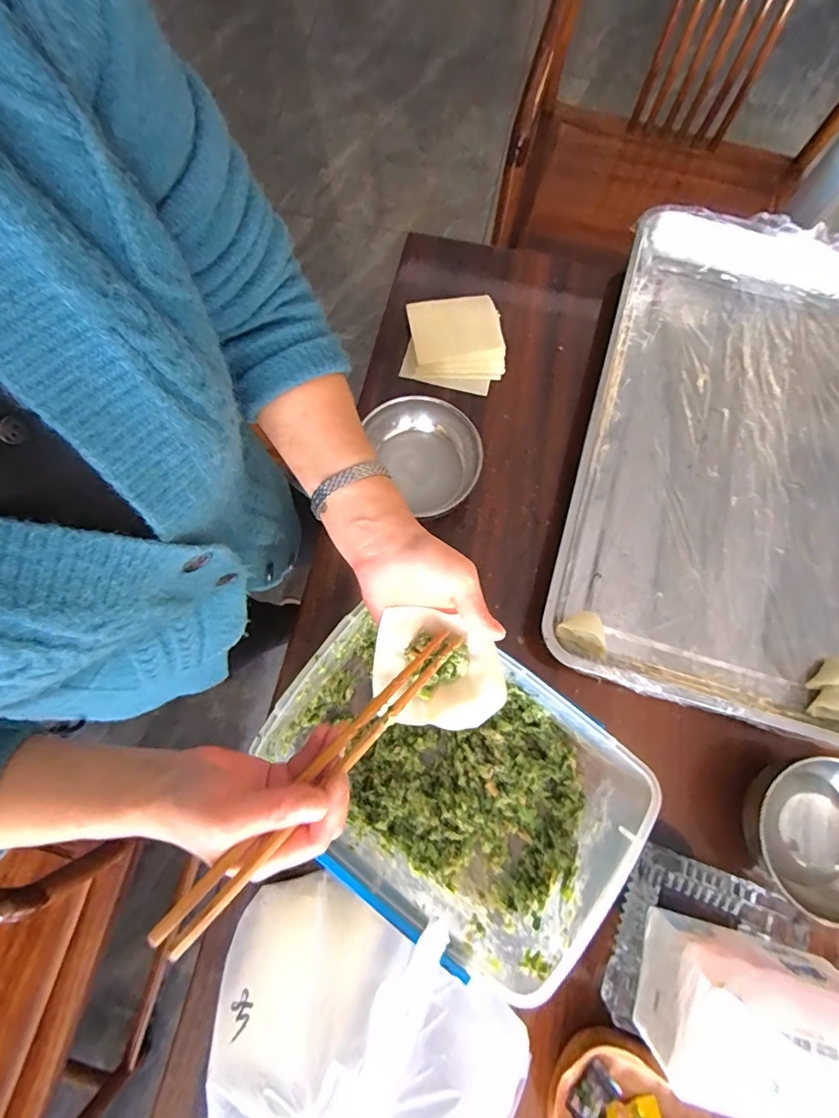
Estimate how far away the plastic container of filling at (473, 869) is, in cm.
44.6
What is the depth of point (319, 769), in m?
0.288
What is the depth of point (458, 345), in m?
0.593
